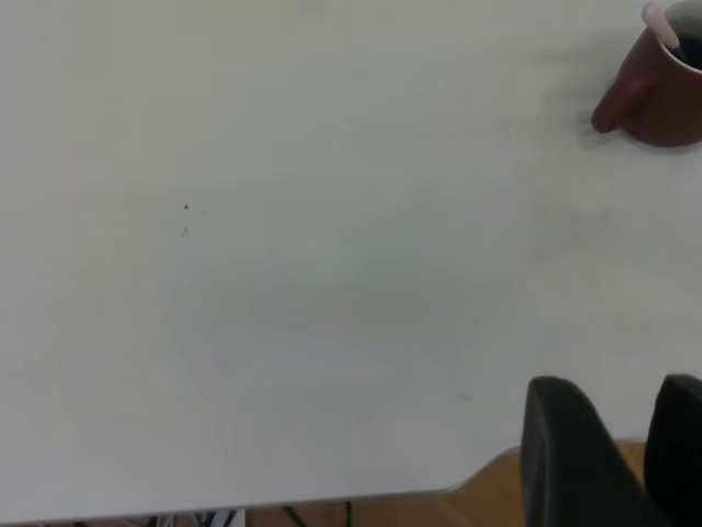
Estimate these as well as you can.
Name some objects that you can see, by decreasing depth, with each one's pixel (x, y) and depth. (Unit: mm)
dark red mug: [655, 97], 522 mm
spoon: [653, 17], 515 mm

